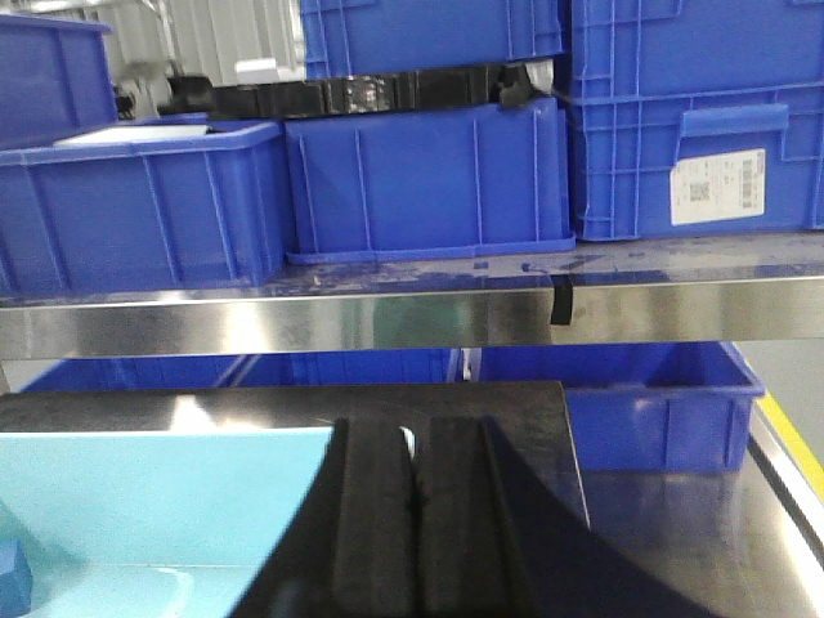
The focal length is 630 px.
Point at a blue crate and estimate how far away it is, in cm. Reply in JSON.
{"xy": [421, 186], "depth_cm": 74.7}
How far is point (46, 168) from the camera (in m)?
0.68
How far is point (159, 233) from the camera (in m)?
0.69
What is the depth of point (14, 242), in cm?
71.3
